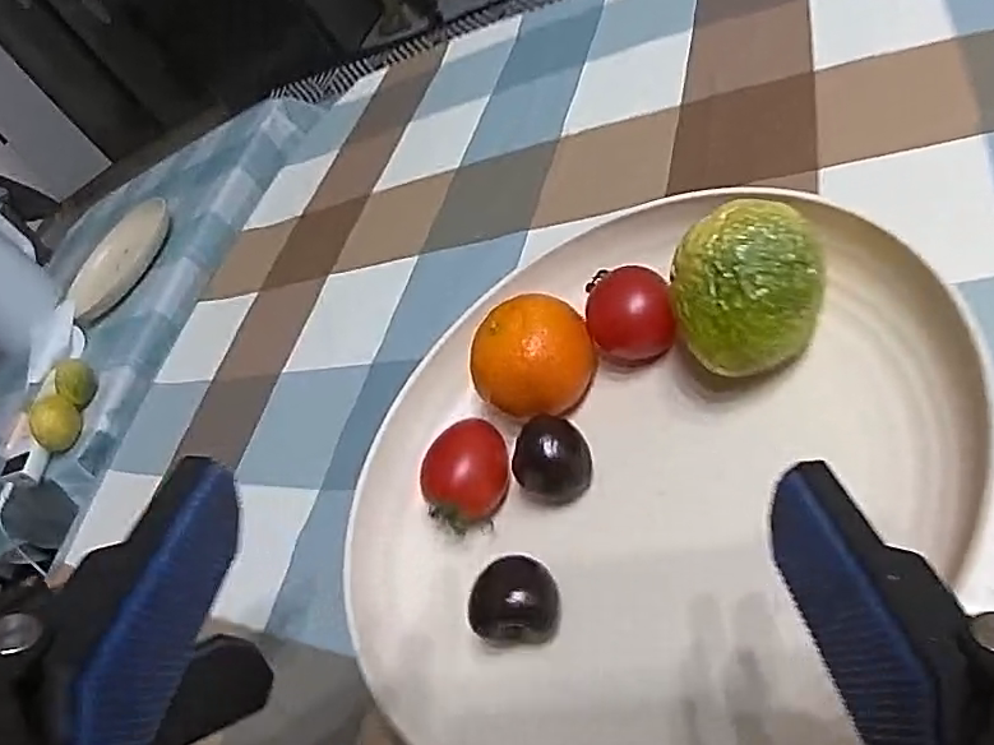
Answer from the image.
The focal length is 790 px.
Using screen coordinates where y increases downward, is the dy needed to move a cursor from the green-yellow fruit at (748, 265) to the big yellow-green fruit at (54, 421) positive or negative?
positive
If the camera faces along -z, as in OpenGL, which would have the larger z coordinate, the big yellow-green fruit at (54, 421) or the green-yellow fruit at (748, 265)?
the green-yellow fruit
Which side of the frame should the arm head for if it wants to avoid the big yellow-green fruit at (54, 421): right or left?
right
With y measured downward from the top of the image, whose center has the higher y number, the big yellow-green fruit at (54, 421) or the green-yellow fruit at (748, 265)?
the big yellow-green fruit
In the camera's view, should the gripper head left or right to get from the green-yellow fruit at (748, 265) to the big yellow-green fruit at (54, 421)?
left
